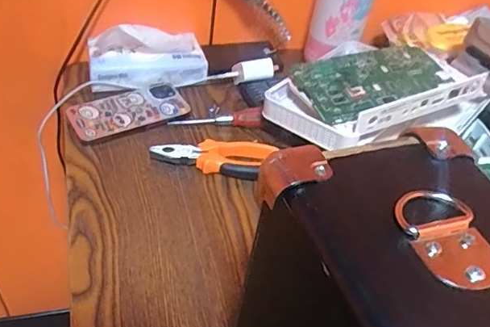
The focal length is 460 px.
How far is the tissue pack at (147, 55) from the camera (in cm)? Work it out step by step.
Edges: (88, 55), (205, 55)
Actual size ≈ 15.2 cm
Apparent size = 205 - 88 = 117 px
Depth = focal length · actual size / apparent size = 460 · 15.2 / 117 = 59.8 cm
